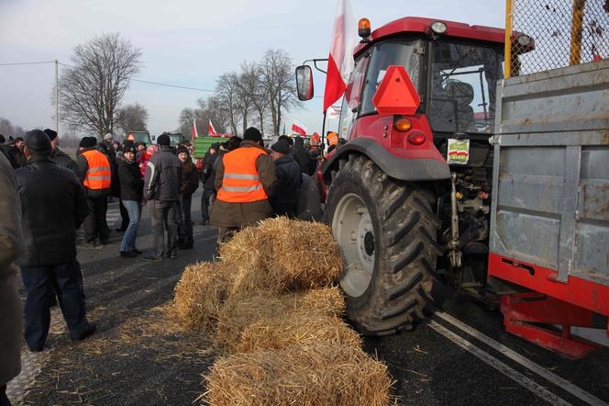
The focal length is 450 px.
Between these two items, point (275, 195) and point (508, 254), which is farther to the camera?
point (275, 195)

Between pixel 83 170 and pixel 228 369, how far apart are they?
269 inches

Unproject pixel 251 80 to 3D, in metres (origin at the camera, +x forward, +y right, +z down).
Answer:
(46.50, -5.46, -12.68)

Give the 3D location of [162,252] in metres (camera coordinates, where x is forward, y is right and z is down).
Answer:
(7.04, -2.22, 0.77)

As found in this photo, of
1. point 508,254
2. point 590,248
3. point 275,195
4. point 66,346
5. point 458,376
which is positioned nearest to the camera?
point 590,248

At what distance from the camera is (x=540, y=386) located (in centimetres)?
312

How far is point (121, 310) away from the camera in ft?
15.7

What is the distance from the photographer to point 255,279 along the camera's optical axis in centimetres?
388

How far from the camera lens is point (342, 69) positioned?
5.26 m

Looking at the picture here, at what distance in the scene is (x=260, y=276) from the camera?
388 cm

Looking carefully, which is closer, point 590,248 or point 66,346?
point 590,248

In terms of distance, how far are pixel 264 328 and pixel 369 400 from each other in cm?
99

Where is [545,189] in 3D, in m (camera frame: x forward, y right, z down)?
(2.41, 1.29, -0.07)

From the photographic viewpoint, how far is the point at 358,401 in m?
2.18

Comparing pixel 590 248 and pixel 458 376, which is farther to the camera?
pixel 458 376

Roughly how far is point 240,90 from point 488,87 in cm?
4563

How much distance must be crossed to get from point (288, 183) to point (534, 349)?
12.4 ft

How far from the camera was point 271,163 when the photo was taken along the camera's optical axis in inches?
206

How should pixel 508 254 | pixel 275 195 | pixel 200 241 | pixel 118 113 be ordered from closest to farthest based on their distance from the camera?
pixel 508 254 → pixel 275 195 → pixel 200 241 → pixel 118 113

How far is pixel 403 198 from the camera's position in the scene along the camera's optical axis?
338 centimetres

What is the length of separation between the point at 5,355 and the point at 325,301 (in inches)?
85.6

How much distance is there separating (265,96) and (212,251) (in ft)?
130

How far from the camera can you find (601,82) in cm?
209
